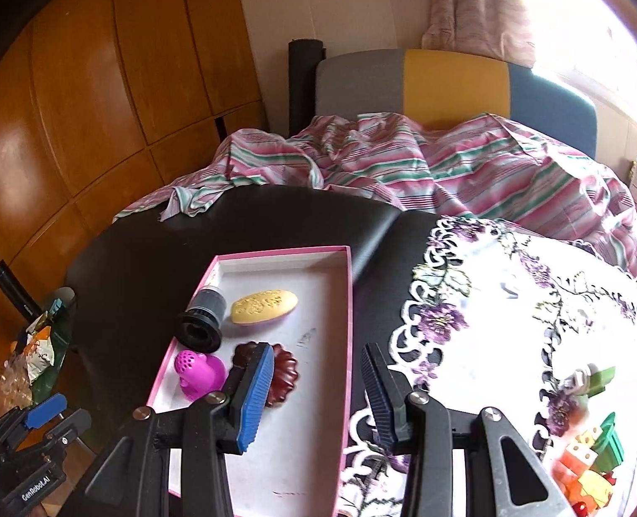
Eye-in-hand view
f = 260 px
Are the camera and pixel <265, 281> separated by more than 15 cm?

Yep

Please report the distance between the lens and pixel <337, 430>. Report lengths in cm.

About 17.8 cm

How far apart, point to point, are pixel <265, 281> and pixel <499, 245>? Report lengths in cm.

About 35.1 cm

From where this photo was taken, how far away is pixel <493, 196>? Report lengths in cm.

About 47.2 cm

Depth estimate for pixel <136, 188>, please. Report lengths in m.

About 0.831 m

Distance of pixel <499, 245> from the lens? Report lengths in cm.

About 32.1 cm

